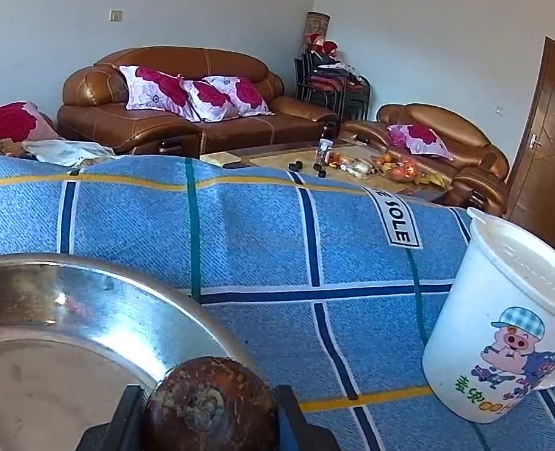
The distance from the camera to the spot at (x=304, y=400) is 177 millimeters.
Comparing the spot at (x=132, y=251) with the spot at (x=162, y=326), the object at greater depth is the spot at (x=132, y=251).
Relative to the camera, the spot at (x=453, y=90) is deeper than the spot at (x=467, y=377) by 3248 millimeters.
Between the spot at (x=453, y=90) and the spot at (x=304, y=400), the distance is 4039 millimeters.
As for the spot at (x=63, y=212) and the spot at (x=228, y=432), the farther away is the spot at (x=63, y=212).
The Euclidean distance from the spot at (x=63, y=212) to the spot at (x=162, y=326) measures 102 millimeters.
